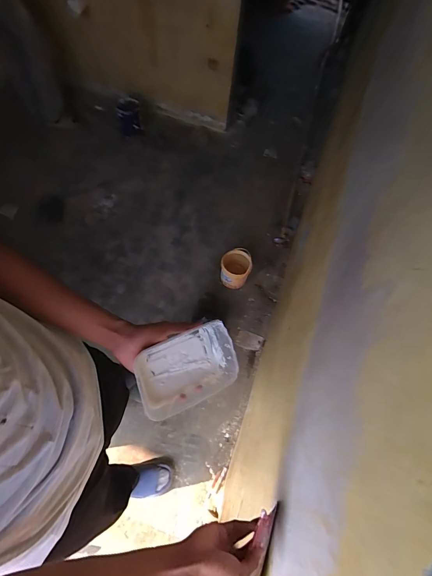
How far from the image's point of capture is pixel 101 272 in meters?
1.54

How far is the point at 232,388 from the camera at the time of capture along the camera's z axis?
1409 millimetres

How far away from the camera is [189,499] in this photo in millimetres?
1185

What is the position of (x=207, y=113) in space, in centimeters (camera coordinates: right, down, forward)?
(-5.5, -114.9, 200.8)

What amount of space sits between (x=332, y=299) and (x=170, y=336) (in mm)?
390

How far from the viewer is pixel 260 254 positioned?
173.1cm

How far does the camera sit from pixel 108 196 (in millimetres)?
1746

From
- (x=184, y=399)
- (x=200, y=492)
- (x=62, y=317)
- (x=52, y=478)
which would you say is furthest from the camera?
(x=200, y=492)

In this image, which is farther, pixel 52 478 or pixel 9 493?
pixel 52 478

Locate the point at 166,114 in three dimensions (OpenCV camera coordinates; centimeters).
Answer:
(-33.1, -115.5, 202.9)

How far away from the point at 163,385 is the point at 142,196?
152.2cm

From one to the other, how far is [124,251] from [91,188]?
507mm

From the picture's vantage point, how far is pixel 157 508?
1169 mm

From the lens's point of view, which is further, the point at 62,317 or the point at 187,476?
the point at 187,476

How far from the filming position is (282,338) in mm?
1035

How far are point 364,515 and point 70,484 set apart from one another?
356 millimetres

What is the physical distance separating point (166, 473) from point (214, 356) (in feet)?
2.85

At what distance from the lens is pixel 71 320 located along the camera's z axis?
0.45 m

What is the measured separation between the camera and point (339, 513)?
34.4 centimetres

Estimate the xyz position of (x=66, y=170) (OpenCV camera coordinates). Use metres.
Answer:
(-0.894, -0.703, 1.820)

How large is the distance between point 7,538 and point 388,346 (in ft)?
1.58

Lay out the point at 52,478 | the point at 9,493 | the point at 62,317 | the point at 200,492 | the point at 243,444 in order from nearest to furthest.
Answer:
the point at 9,493 → the point at 52,478 → the point at 62,317 → the point at 243,444 → the point at 200,492
